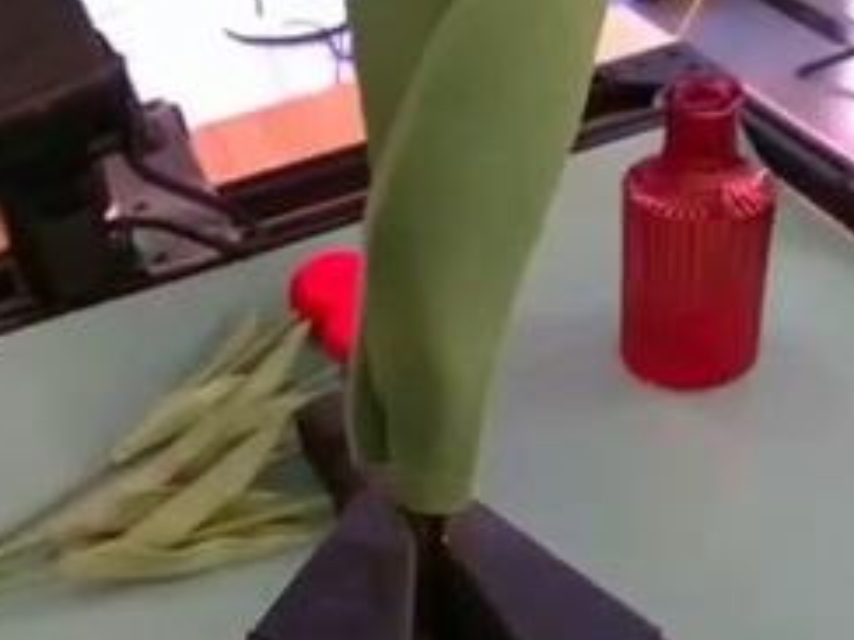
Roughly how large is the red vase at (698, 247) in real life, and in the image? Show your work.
True span ~ 13.3 cm
Endpoints: (698, 71), (698, 389)
Span in the image = 389 - 71 = 318 px
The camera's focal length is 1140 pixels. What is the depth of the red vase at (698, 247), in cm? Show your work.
Distance from the camera = focal length * true span / span in the image = 1140 * 13.3 / 318 = 47.7 cm
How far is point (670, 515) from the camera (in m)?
0.435
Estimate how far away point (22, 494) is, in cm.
48.6
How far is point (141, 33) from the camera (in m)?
2.982
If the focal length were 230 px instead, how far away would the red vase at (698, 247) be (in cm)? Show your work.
Distance from the camera = focal length * true span / span in the image = 230 * 13.3 / 318 = 9.6 cm
